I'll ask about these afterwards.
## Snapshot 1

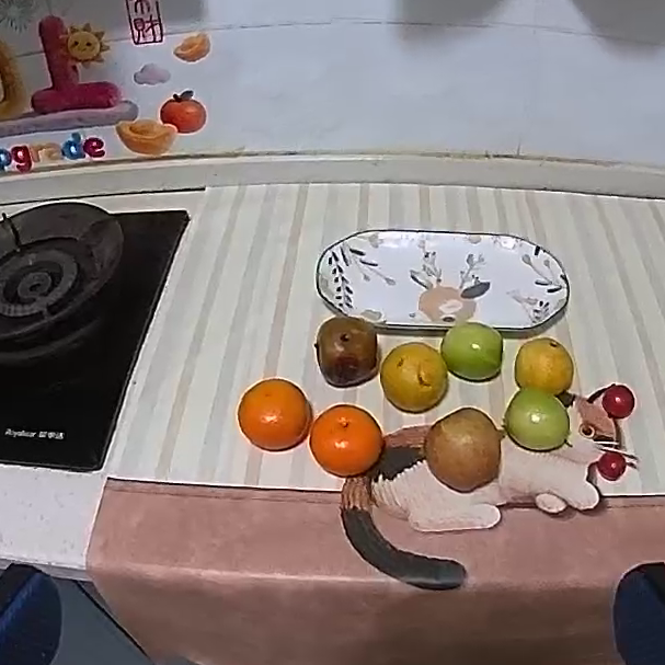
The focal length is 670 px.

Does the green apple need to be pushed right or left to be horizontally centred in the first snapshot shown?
left
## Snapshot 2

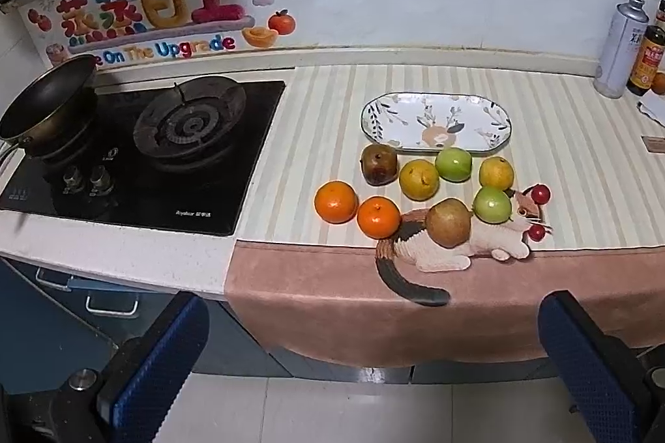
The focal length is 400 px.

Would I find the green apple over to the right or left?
right
